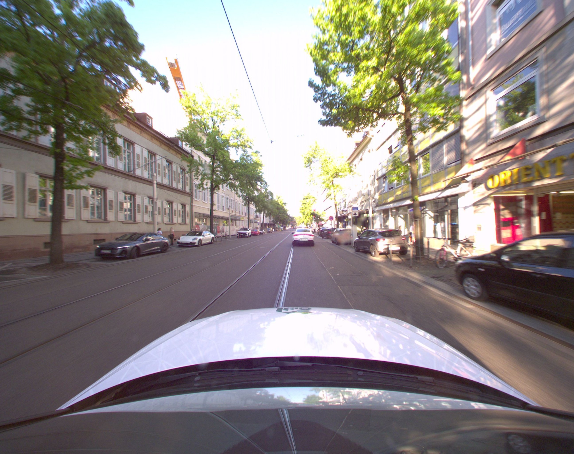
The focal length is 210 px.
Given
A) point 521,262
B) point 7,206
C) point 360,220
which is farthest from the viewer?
point 360,220

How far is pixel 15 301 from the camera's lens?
198 inches

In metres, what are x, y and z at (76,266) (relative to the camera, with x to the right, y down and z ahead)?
(-9.39, 1.77, 9.40)

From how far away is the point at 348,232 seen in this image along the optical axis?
18095 millimetres

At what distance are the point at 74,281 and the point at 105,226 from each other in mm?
11596

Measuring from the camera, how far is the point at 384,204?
67.6 ft

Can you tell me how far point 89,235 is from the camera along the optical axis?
1476 centimetres

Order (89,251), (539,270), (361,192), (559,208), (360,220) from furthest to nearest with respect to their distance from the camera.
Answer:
(360,220) → (361,192) → (89,251) → (559,208) → (539,270)

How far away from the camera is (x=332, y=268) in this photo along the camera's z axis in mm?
7964

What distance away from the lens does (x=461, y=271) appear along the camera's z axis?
16.3 ft

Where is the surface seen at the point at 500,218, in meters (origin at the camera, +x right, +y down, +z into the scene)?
(9.52, -0.30, 9.78)

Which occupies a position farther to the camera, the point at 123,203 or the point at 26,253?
the point at 123,203

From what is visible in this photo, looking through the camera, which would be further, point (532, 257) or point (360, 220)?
point (360, 220)

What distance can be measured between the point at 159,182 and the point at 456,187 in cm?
2522

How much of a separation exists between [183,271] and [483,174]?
13.7 meters

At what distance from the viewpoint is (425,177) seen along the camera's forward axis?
47.1 feet

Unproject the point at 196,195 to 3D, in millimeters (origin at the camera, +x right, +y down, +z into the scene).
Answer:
(-13675, -4384, 31211)

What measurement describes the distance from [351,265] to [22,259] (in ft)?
54.2

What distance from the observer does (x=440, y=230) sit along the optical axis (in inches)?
563

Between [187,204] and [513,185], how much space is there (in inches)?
1181

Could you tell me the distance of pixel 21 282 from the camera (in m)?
7.10

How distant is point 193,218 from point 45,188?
16079 millimetres

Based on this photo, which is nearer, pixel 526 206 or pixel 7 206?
pixel 526 206
